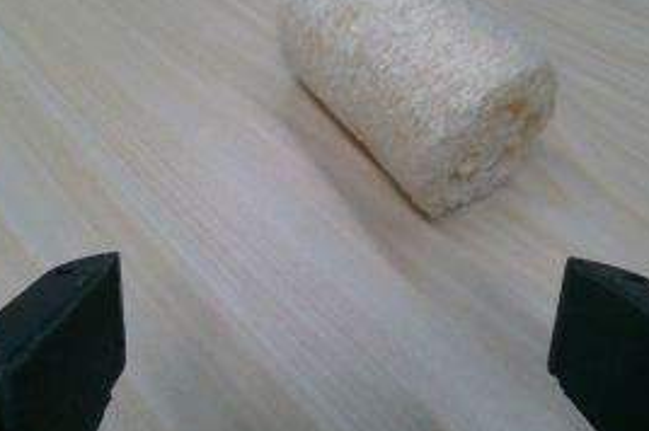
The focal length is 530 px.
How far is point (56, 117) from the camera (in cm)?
18.2
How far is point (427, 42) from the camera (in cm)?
13.3
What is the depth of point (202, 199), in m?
0.164
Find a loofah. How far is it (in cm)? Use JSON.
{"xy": [415, 69], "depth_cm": 13.3}
